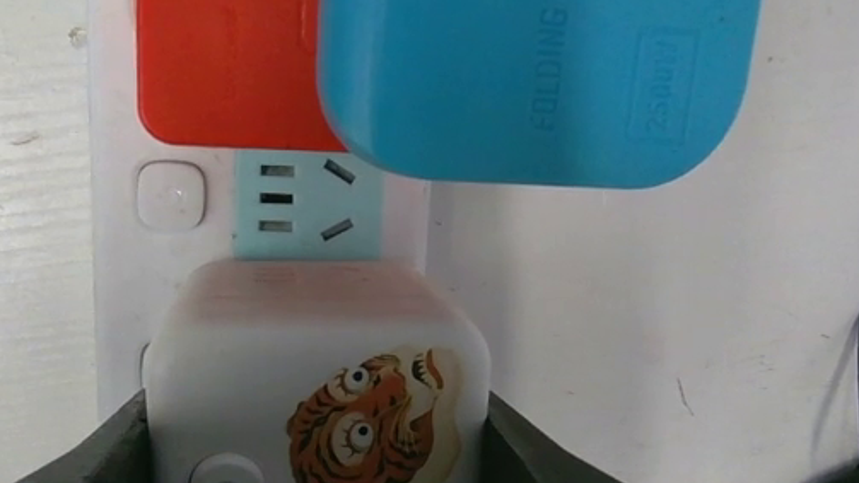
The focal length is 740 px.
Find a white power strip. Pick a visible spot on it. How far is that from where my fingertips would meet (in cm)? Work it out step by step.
Where the fingertips would meet: pixel (322, 409), depth ≈ 14.9 cm
White power strip: pixel (144, 258), depth ≈ 16.8 cm
Forward = object depth - fingertip depth = 16.8 - 14.9 = 1.9 cm
Right of the fingertips ≈ -4.1 cm
Down from the fingertips ≈ -3.2 cm
Distance = √(forward² + right² + down²) = √(1.9² + (-4.1)² + (-3.2)²) = 5.5 cm
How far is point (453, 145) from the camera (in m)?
0.094
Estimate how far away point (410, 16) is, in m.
0.089
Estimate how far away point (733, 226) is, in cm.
20.8
